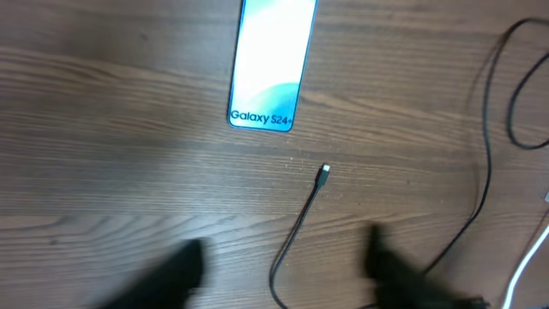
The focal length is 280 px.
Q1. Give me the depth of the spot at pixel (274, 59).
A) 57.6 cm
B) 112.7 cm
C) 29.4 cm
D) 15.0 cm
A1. C

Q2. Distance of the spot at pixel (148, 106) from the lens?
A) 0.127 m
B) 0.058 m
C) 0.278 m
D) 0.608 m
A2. C

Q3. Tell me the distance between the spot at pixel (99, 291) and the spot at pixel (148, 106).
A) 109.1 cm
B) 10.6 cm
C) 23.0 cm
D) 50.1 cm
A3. C

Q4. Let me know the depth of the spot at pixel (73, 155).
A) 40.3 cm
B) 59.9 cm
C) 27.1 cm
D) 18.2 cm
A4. C

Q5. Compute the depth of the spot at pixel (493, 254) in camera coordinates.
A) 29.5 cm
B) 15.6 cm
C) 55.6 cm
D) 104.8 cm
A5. C

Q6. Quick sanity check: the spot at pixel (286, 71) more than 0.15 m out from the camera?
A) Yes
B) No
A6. A

